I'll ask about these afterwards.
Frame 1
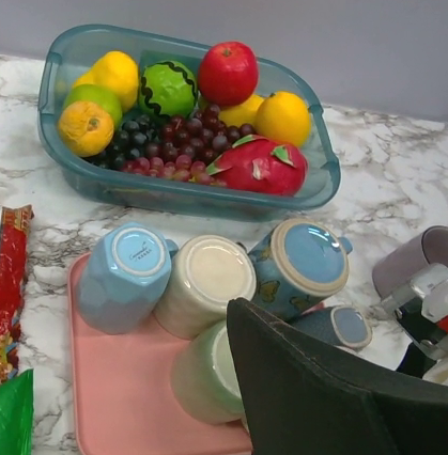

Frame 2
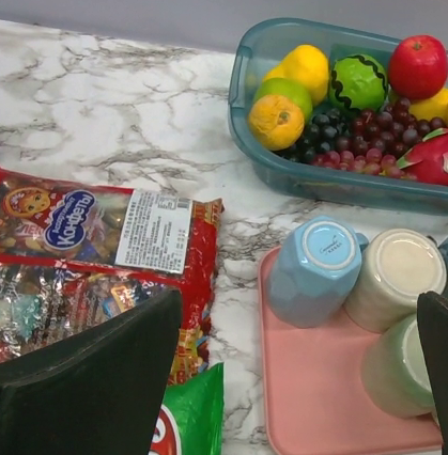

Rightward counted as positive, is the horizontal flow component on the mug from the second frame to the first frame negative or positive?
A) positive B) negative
B) negative
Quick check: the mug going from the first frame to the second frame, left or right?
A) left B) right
B) right
